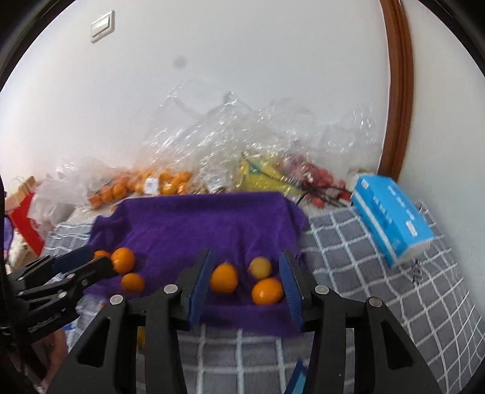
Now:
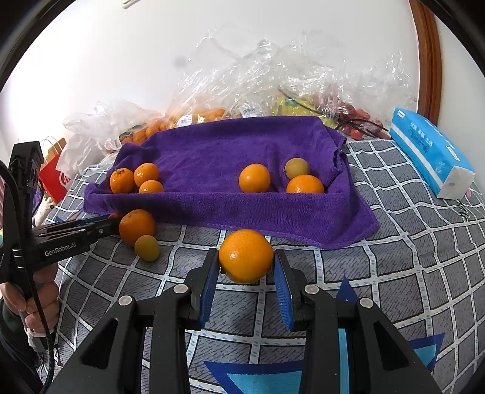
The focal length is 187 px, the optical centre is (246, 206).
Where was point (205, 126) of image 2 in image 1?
[172, 201]
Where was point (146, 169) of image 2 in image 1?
[122, 256]
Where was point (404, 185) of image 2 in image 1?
[359, 263]
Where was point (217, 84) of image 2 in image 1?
[181, 145]
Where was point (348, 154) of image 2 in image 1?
[308, 233]
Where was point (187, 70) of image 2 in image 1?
[151, 130]
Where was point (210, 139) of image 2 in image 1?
[178, 214]
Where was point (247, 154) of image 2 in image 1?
[213, 240]
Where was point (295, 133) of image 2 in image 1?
[259, 211]
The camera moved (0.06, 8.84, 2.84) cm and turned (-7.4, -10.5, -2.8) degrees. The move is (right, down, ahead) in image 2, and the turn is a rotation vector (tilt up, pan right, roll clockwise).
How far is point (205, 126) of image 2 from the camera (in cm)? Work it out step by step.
In image 1: (172, 201)
Lens distortion: too large to triangulate
Depth ≈ 32.0 cm
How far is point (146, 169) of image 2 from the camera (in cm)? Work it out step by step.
In image 1: (122, 256)
Lens distortion: too large to triangulate
Depth ≈ 23.5 cm
